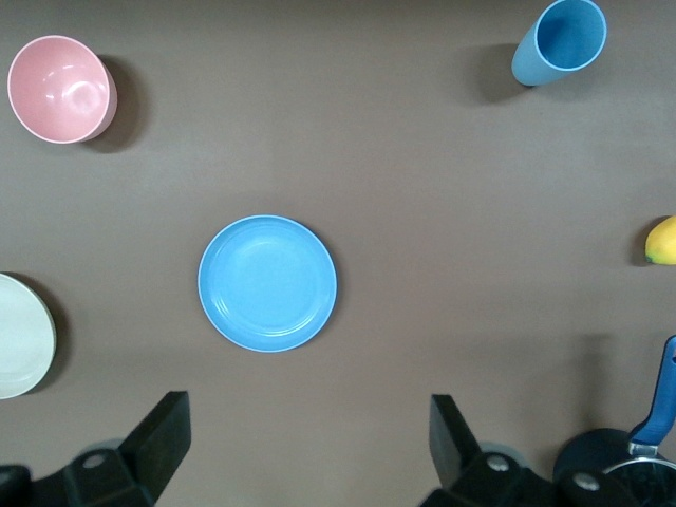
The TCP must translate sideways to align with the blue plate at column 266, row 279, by 3.7in to the left.
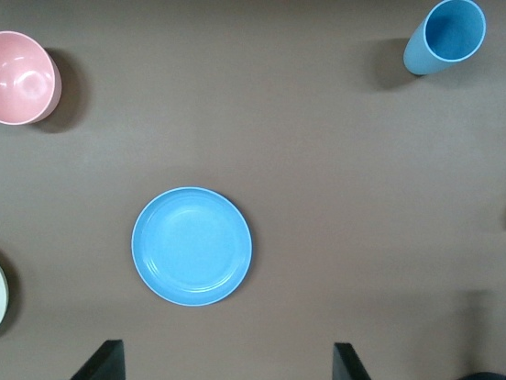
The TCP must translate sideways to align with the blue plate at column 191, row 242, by 3.7in to the left.
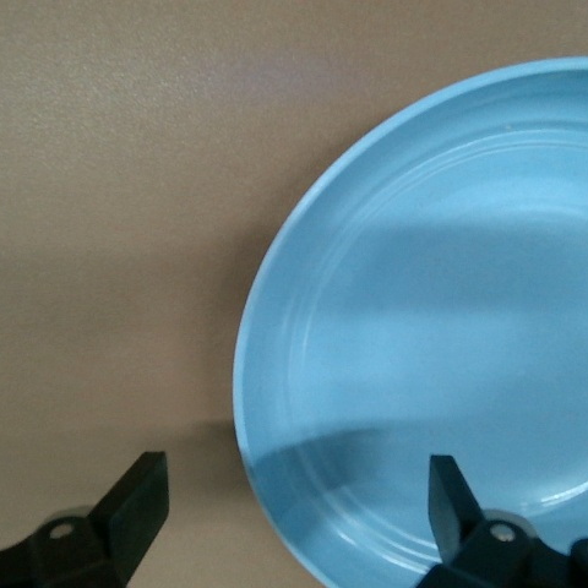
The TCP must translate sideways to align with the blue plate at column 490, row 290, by 2.5in to the right.
